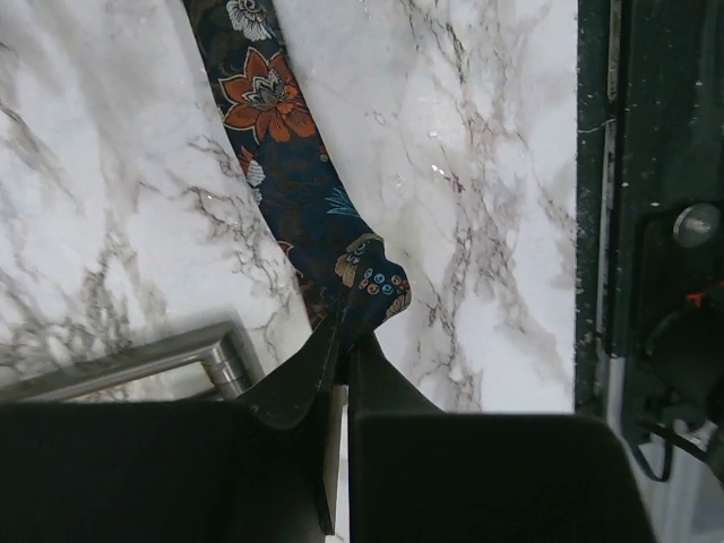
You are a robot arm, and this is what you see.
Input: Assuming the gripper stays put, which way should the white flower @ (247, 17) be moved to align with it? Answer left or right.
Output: right
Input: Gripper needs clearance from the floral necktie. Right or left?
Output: right
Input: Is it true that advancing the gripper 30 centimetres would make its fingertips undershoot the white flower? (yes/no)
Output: No.
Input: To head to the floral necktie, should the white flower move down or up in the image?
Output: down
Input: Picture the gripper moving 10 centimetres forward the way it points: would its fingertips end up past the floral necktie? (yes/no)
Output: Yes.
